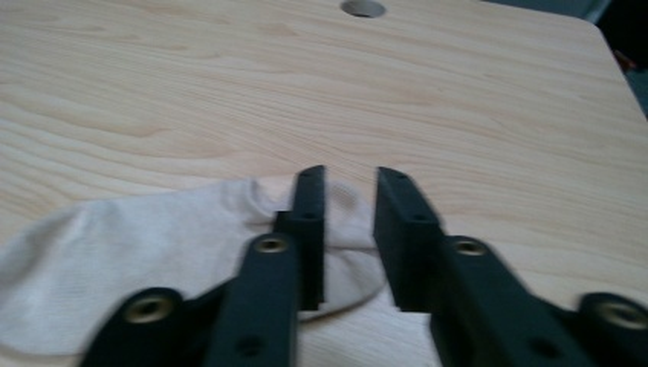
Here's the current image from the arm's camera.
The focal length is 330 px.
Please estimate how far the point at (72, 153) lies from the point at (141, 52). (in mm) Answer: Going straight from the point at (72, 153) to the point at (141, 52) covers 117mm.
Estimate the camera's range to the point at (266, 115). (in mm) Answer: The z-distance from the camera to the point at (266, 115) is 229mm.
Range to the point at (392, 34), in mm? Answer: Looking through the camera, the point at (392, 34) is about 318mm away.
What is the distance between the point at (288, 113) and the point at (266, 115), measured point to point, in mm? Answer: The segment joining the point at (288, 113) and the point at (266, 115) has a length of 15mm.
Less than 130mm between the lens and the point at (63, 230)? Answer: no
distance from camera to the point at (288, 113), in mm? Answer: The distance between the lens and the point at (288, 113) is 231mm.
I'd like the distance from the camera to the point at (72, 153). (in mm) Answer: The z-distance from the camera to the point at (72, 153) is 196mm.
How much deeper does the point at (228, 17) sit in the image than the point at (141, 52), in mm? Answer: The distance from the camera to the point at (228, 17) exceeds that to the point at (141, 52) by 50mm.
